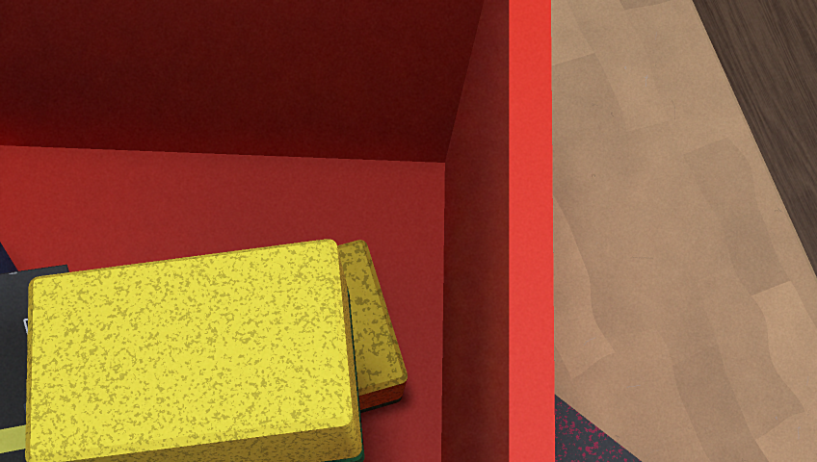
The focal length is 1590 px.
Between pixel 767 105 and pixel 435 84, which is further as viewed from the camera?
pixel 767 105

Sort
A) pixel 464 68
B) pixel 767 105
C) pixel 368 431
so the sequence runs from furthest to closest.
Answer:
pixel 767 105 → pixel 368 431 → pixel 464 68

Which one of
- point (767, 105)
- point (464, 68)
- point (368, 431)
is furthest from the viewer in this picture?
point (767, 105)

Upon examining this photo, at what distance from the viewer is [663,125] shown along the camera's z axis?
66.4 centimetres

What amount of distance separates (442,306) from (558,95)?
0.105 m

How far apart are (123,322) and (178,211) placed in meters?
0.196

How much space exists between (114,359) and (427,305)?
0.212m

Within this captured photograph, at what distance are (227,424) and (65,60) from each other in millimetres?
187

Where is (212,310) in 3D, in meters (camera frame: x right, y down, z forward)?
(-0.055, 0.022, 0.444)

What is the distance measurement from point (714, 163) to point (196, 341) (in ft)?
0.966

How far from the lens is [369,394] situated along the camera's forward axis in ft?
1.917

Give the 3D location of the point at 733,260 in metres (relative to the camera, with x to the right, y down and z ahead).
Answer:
(0.132, 0.012, 0.648)

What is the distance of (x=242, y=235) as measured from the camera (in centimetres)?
63.6

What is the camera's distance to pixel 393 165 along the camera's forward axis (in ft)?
2.128

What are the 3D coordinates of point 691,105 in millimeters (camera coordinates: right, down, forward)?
(119, -53, 668)

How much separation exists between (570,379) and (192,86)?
0.188 m

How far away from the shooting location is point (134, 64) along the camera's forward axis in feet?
1.840

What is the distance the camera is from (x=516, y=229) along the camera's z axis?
414mm

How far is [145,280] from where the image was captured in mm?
450

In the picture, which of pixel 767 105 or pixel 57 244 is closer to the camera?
pixel 57 244

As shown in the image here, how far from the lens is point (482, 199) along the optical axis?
489 mm

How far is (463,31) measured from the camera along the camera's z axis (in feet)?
1.736
